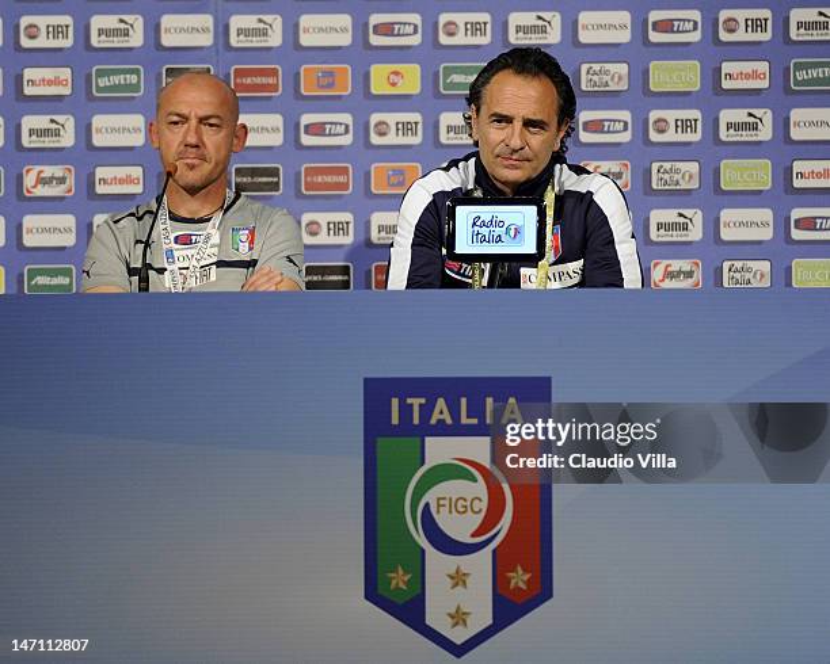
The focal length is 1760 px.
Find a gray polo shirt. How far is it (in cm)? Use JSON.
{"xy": [221, 260], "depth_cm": 448.2}
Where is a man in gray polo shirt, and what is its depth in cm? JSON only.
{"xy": [197, 209], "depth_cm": 461.9}
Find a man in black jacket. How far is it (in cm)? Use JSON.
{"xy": [521, 167], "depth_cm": 435.3}
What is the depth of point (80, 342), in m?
3.172
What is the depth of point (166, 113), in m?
4.629
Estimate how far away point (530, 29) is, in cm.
603.1
